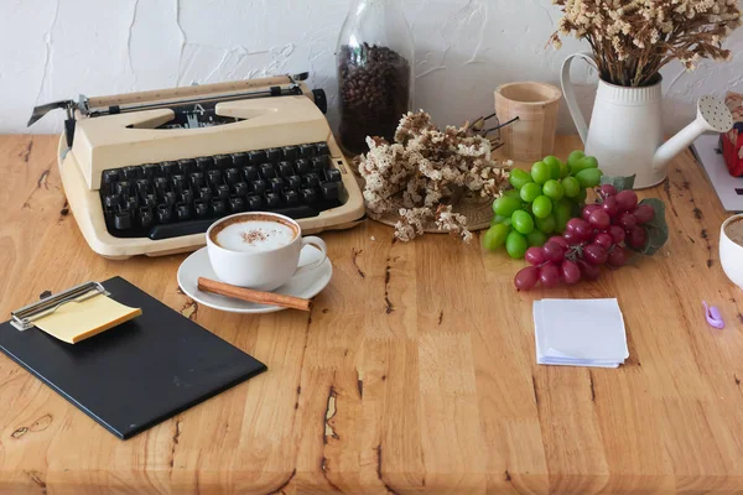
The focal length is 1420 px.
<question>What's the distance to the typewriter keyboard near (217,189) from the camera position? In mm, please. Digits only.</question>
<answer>1498</answer>
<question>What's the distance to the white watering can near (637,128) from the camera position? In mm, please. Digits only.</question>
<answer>1568</answer>
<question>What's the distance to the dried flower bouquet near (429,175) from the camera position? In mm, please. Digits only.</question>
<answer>1491</answer>
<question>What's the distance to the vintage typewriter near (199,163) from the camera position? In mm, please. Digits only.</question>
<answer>1517</answer>
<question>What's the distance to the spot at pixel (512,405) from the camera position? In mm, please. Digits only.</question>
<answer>1253</answer>
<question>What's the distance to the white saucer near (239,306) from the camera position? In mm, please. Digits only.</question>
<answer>1357</answer>
